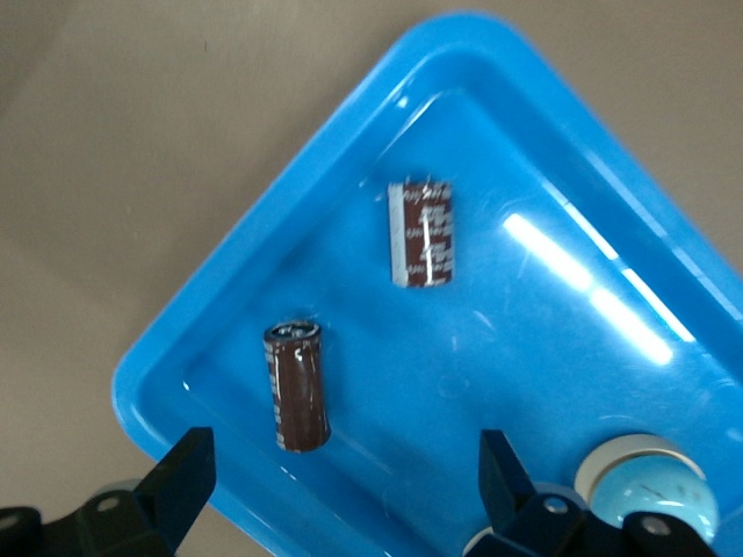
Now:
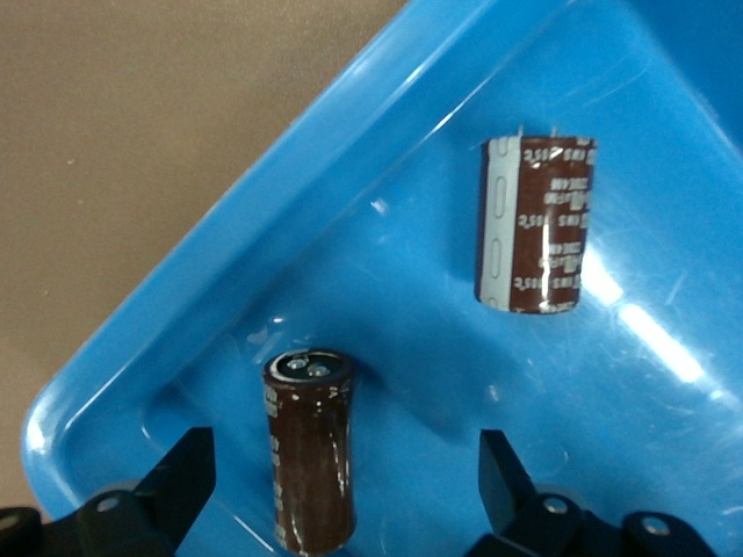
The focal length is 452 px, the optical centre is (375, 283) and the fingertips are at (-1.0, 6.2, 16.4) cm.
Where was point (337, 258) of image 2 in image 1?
[306, 260]
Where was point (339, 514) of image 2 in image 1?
[316, 424]
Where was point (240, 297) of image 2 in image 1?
[246, 290]
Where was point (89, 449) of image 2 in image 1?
[153, 396]
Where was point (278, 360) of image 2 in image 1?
[272, 330]
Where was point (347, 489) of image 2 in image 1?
[321, 407]
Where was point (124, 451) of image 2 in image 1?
[174, 398]
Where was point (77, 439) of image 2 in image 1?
[145, 389]
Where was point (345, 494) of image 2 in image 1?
[320, 410]
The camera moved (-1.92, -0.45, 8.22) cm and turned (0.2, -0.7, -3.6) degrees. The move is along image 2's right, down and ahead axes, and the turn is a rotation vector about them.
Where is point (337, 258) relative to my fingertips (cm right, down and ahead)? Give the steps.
In image 1: (306, 260)
Lens distortion: small
Without the rotation = (306, 260) rotated by (-0.2, 0.7, 3.6) degrees = (313, 258)
Shift in x = 313 - 337 = -24 px
Pixels from centre = 313 - 375 = -62 px
Depth = (focal length * move right - pixels from centre * move ahead) / shift = (452 * (-1.92) - (-62) * 8.22) / (-24) = (-867.84 - (-509.64)) / (-24) = -358.2 / (-24) = 14.9 cm
Right of the camera = (x - centre x) * depth / focal length = (337 - 375) * 14.9 / 452 = -1.3 cm
Down from the camera = (y - centre y) * depth / focal length = (258 - 283) * 14.9 / 452 = -0.8 cm
From the fingertips = (right, down, depth) - fingertips = (-1.3, -0.8, 14.9) - (-1.0, 6.2, 16.4) = (-0.3, -7.0, -1.5) cm
Is that point where the fingertips would close? no
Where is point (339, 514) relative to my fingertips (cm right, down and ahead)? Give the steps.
In image 1: (316, 424)
Lens distortion: small
Without the rotation = (316, 424) rotated by (-0.2, 0.7, 3.6) degrees = (313, 422)
Shift in y = 422 - 514 = -92 px
Pixels from centre = 422 - 283 = 139 px
Depth = (focal length * move down - pixels from centre * move ahead) / shift = (452 * (-0.45) - 139 * 8.22) / (-92) = (-203.4 - 1142.58) / (-92) = -1345.98 / (-92) = 14.6 cm
Right of the camera = (x - centre x) * depth / focal length = (339 - 375) * 14.6 / 452 = -1.2 cm
Down from the camera = (y - centre y) * depth / focal length = (514 - 283) * 14.6 / 452 = 7.5 cm
From the fingertips = (right, down, depth) - fingertips = (-1.2, 7.5, 14.6) - (-1.0, 6.2, 16.4) = (-0.2, 1.3, -1.8) cm
Is that point where the fingertips would close? maybe
